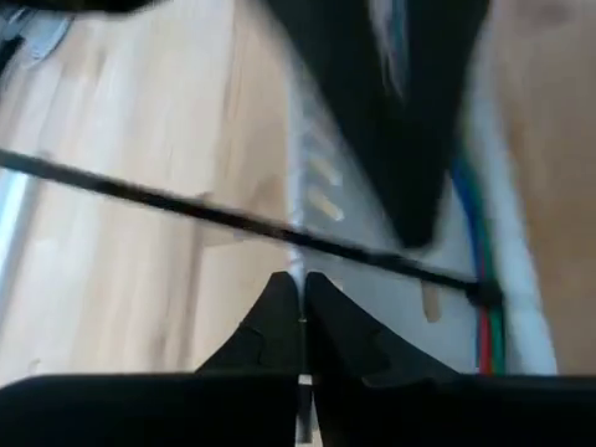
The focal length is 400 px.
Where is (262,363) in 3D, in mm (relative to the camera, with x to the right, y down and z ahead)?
(-5, 21, 60)

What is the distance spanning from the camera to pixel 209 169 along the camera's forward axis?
7.87 inches

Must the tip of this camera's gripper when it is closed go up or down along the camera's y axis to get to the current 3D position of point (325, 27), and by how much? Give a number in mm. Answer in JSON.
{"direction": "up", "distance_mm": 54}

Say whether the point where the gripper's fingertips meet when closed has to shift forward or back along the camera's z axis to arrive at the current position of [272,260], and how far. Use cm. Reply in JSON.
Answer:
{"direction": "forward", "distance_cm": 5.1}

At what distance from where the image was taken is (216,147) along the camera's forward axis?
203 mm

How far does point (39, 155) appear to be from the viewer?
31.6cm

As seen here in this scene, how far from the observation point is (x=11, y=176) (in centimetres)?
33.2

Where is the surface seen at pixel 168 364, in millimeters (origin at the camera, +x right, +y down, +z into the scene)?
(-56, 61, 168)

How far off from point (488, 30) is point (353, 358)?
137 millimetres

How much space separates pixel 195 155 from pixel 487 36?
139mm

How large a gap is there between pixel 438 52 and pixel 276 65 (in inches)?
5.83

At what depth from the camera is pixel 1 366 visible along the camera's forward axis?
9.23 inches

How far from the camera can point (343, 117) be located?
0.238 ft

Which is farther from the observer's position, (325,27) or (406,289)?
(406,289)

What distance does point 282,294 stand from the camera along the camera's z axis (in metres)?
0.091

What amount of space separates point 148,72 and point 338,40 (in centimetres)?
23.9

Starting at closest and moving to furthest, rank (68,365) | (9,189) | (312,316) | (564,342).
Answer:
(312,316) → (564,342) → (68,365) → (9,189)

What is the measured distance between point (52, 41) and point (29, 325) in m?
0.313

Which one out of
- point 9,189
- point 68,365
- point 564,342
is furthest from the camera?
point 9,189

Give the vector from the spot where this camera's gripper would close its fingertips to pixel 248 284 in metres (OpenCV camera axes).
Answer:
(-0.021, 0.005, 0.052)

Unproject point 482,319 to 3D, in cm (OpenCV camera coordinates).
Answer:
(5.2, 2.7, 11.7)

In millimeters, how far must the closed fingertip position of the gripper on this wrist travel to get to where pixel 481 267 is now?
54

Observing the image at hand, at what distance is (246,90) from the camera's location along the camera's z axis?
0.207 meters

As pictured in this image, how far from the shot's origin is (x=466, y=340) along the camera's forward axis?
116 millimetres
